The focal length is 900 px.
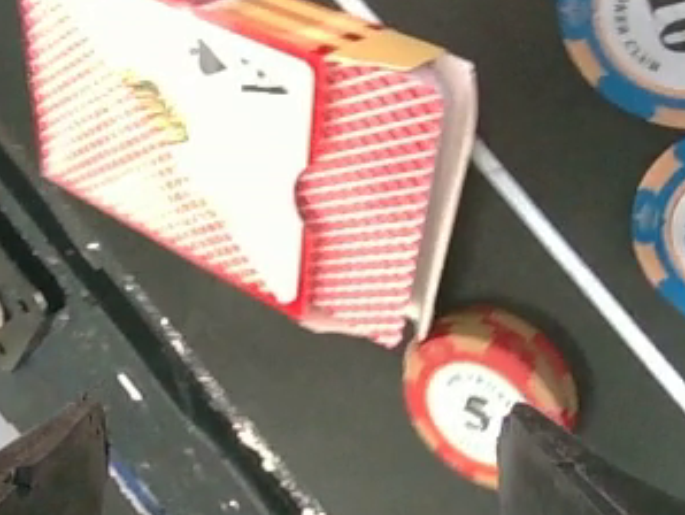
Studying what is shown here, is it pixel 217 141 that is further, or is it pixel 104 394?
pixel 104 394

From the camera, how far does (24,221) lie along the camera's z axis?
0.319m

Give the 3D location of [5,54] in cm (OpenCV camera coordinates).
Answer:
(-10.1, -6.1, 26.9)

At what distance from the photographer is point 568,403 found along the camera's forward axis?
19.1 cm

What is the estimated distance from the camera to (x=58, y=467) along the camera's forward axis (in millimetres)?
119

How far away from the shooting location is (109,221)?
0.276 metres

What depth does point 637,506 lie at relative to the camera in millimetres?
99

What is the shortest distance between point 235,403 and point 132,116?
104mm

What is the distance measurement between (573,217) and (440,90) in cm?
3.7

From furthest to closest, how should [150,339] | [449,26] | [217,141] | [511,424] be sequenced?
[150,339]
[217,141]
[449,26]
[511,424]

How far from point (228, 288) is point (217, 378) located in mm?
37

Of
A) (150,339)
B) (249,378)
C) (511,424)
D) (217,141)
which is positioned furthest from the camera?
(150,339)

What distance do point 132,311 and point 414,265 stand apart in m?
0.159

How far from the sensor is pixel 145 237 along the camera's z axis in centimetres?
26.8

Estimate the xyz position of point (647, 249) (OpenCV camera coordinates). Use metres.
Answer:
(0.055, -0.001, 0.167)

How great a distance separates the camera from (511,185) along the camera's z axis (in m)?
0.182

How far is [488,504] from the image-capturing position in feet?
0.750

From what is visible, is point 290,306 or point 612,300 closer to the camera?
point 612,300

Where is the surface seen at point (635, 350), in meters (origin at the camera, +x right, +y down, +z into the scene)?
(0.058, 0.019, 0.182)

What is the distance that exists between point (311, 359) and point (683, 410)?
100 mm

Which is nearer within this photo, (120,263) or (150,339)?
(120,263)

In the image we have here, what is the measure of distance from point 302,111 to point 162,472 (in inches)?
7.96

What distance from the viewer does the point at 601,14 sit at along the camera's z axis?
14.8cm
